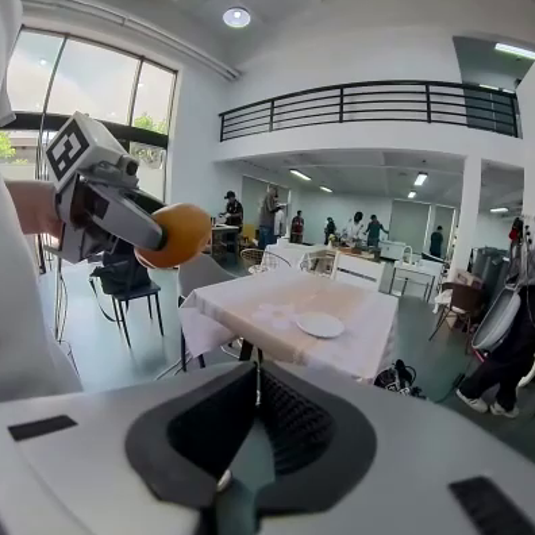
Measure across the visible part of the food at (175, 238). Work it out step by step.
Physical size ≈ 7.0 cm
Edge pixels: (163, 267), (191, 204)
Size in pixels = √((191 − 163)² + (267 − 204)²) = 69 px
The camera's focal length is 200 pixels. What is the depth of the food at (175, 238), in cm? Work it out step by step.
Distance from the camera = focal length × physical size ÷ size in pixels = 200 × 7.0 ÷ 69 = 20.3 cm
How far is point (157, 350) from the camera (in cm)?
143.6
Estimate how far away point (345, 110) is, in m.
3.071
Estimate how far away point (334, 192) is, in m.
5.600
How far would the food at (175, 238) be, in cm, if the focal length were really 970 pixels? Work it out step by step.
Distance from the camera = focal length × physical size ÷ size in pixels = 970 × 7.0 ÷ 69 = 98.4 cm
